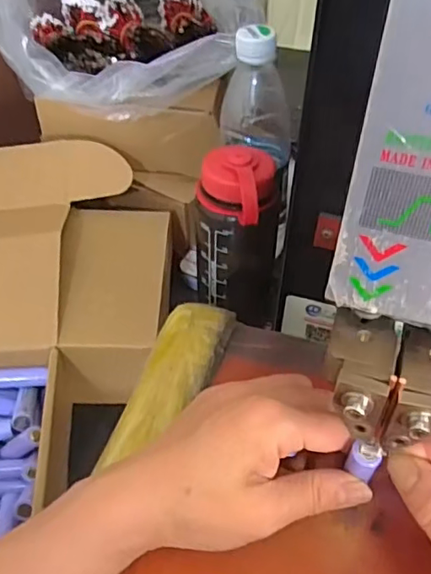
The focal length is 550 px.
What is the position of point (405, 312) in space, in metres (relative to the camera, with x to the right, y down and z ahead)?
(0.072, 0.010, 0.207)

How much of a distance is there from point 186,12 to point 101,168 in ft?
0.737

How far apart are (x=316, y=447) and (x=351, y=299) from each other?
77 mm

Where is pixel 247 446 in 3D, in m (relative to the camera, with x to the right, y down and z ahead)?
(0.014, 0.068, 0.232)

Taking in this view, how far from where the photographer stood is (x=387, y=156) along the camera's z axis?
170 mm

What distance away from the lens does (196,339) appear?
0.345 metres

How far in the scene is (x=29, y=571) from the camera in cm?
21.8

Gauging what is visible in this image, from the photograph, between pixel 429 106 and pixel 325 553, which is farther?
pixel 325 553

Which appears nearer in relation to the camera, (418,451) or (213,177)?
(418,451)

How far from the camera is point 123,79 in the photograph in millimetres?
495

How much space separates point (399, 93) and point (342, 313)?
10.4 centimetres

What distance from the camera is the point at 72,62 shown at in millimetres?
537

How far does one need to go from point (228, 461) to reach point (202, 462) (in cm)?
1.1

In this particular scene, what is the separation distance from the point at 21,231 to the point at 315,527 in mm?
424

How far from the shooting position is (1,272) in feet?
1.845

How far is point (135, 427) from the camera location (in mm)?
305

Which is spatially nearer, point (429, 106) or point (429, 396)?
point (429, 106)

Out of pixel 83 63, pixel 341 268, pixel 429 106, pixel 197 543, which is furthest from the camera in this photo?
pixel 83 63

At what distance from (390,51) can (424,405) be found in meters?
0.129

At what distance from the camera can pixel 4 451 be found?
40.0cm

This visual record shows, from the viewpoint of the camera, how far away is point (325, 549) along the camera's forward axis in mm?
259

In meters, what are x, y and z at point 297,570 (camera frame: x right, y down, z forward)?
(0.038, 0.133, 0.253)

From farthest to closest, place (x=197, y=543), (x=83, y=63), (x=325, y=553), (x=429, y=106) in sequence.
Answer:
(x=83, y=63)
(x=325, y=553)
(x=197, y=543)
(x=429, y=106)
